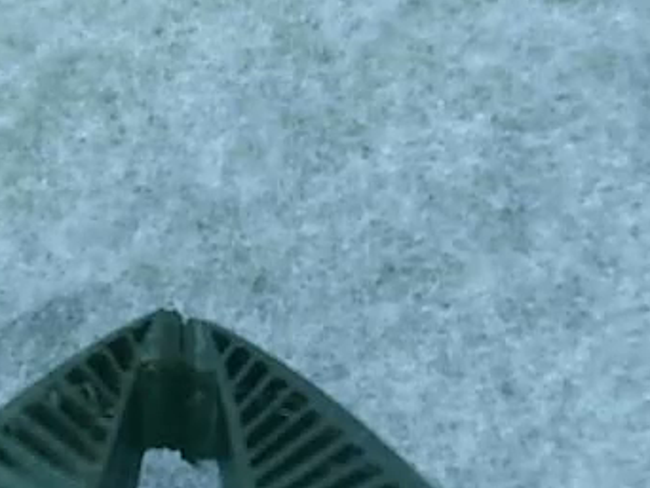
Input: Can you tell how far the surface at <529, 105> is from the camera? Use a full sentence.
Output: The distance between the lens and the surface at <529, 105> is 14.2 centimetres.
Input: Is the gap between the camera and the surface at <561, 71> smaller than 9 centimetres? True or false?
Output: false
Input: Please tell me the depth of the surface at <187, 103> as seen from the camera. Use a full sentence.
Output: Along the camera's viewing axis, the surface at <187, 103> is 14.2 centimetres out.
Input: Compute the norm of the vector from the surface at <561, 71> to the surface at <187, 103>. Use a full sentence.
Output: The actual distance between the surface at <561, 71> and the surface at <187, 103> is close to 6.2 centimetres.
Input: How far away does the surface at <111, 431> sit from the point where this was shot? Use a full sentence.
Output: The surface at <111, 431> appears at a camera distance of 9.9 centimetres.
Input: Give me the depth of the surface at <360, 50>. Use a full sentence.
Output: Relative to the camera, the surface at <360, 50> sits at a depth of 14.3 centimetres.
Input: What's the range from the camera to the surface at <578, 456>? Use a full sentence.
Output: The distance from the camera to the surface at <578, 456> is 13.6 centimetres.
